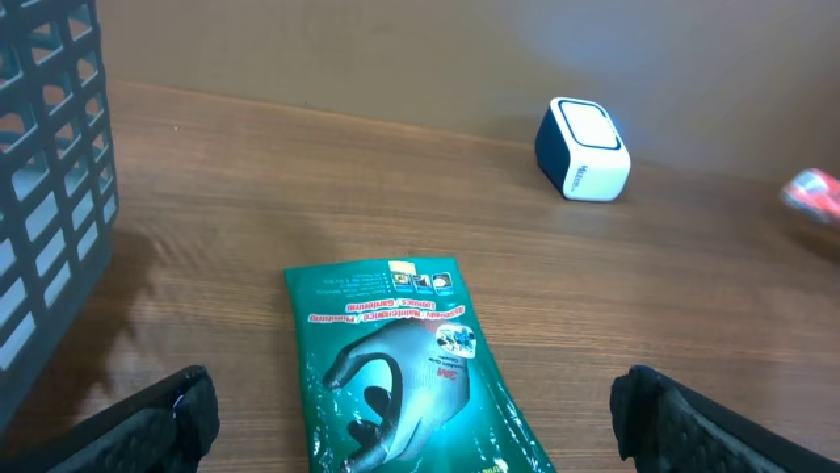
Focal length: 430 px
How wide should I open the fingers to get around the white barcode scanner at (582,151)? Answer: 0.111 meters
